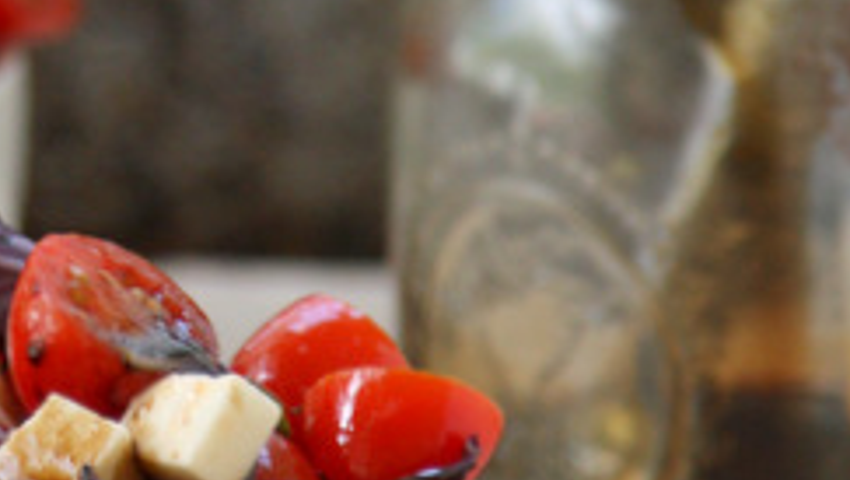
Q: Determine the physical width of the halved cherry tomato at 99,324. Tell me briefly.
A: Best guess: 0.024 m.
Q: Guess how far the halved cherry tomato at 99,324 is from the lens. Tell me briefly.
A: Looks like 0.586 m.
